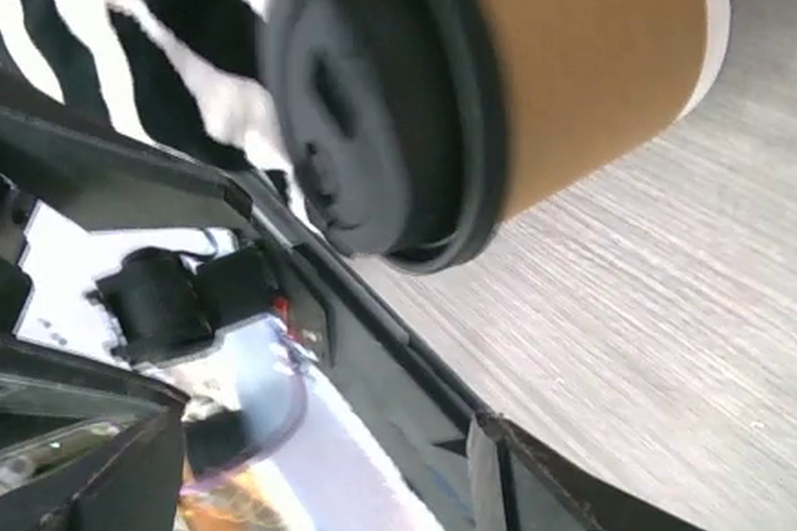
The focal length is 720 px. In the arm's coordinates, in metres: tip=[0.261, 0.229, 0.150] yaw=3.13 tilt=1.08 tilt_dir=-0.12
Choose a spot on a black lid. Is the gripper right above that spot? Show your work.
Black lid: at (381, 75)
Spot straight below the gripper: (765, 243)
Gap right in the image: about -0.036 m
Gap up in the image: about 0.056 m
Image right, in the arm's axes = (cos(yaw), sin(yaw)) = (cos(3.13), sin(3.13)) = (-1.000, 0.012)
Image up, in the arm's axes = (-sin(yaw), cos(yaw)) = (-0.012, -1.000)
Move = gap right * image right + gap up * image up = -0.036 * (-1.000, 0.012) + 0.056 * (-0.012, -1.000) = (0.035, -0.056) m
New position = tip + move = (0.261, 0.229) + (0.035, -0.056) = (0.296, 0.173) m
Length of the move = sqrt(0.035^2 + (-0.056)^2) = 0.066 m
Lined up (within 0.02 m)? 0.066 >= 0.02, so no
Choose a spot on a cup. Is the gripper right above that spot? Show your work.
Cup: at (461, 59)
Spot straight below the gripper: (765, 243)
Gap right in the image: about -0.028 m
Gap up in the image: about 0.059 m
Image right, in the arm's axes = (cos(yaw), sin(yaw)) = (cos(3.13), sin(3.13)) = (-1.000, 0.012)
Image up, in the arm's axes = (-sin(yaw), cos(yaw)) = (-0.012, -1.000)
Move = gap right * image right + gap up * image up = -0.028 * (-1.000, 0.012) + 0.059 * (-0.012, -1.000) = (0.027, -0.059) m
New position = tip + move = (0.261, 0.229) + (0.027, -0.059) = (0.288, 0.170) m
Length of the move = sqrt(0.027^2 + (-0.059)^2) = 0.065 m
Lined up (within 0.02 m)? 0.065 >= 0.02, so no
